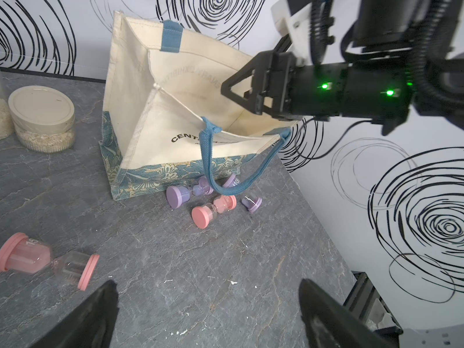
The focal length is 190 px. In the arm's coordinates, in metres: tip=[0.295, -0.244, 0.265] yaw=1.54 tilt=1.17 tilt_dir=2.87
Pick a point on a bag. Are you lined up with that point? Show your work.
Bag: pixel (171, 67)
Spot straight below the gripper: (118, 315)
Gap right in the picture ≈ -0.024 m (measured in the arm's xy plane; from this camera angle, the point appears right of the landing spot)
Gap up in the picture ≈ 0.324 m
Picture right, in the arm's axes = (cos(yaw), sin(yaw)) = (cos(1.54), sin(1.54)) = (0.031, 1.000)
Picture up, in the arm's axes = (-sin(yaw), cos(yaw)) = (-1.000, 0.031)
Move = gap right × picture right + gap up × picture up = -0.024 × (0.031, 1.000) + 0.324 × (-1.000, 0.031) = (-0.325, -0.014) m
Target = tip + move = (0.295, -0.244) + (-0.325, -0.014) = (-0.030, -0.258) m
Distance to move = √((-0.325)² + (-0.014)²) = 0.325 m
Lined up (within 0.02 m)? 0.325 ≥ 0.02, so no
